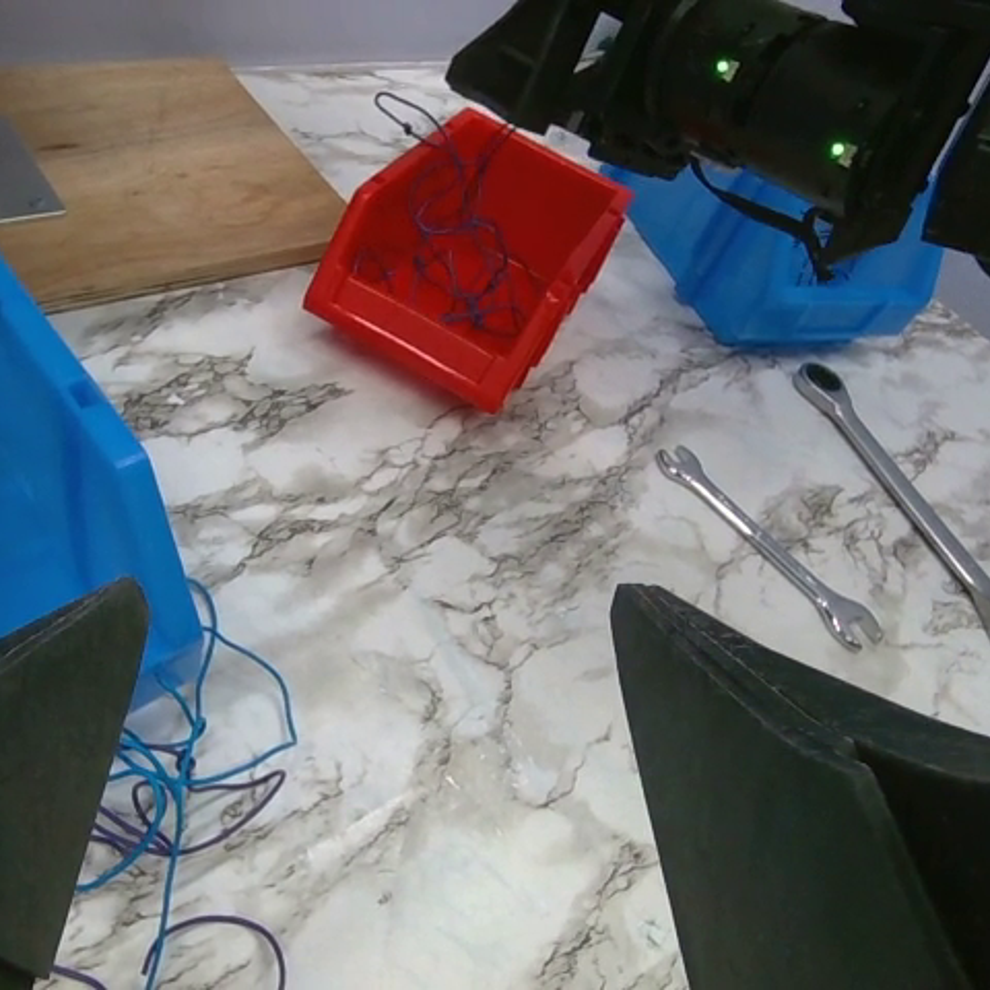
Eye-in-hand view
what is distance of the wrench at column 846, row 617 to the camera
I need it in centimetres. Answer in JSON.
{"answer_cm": 42.4}
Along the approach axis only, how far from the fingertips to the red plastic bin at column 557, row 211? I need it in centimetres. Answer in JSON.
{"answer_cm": 38.6}
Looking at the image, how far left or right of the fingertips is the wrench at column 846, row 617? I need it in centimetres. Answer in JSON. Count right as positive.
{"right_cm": 23.3}
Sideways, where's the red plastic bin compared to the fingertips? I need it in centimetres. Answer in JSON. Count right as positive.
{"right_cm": 9.5}
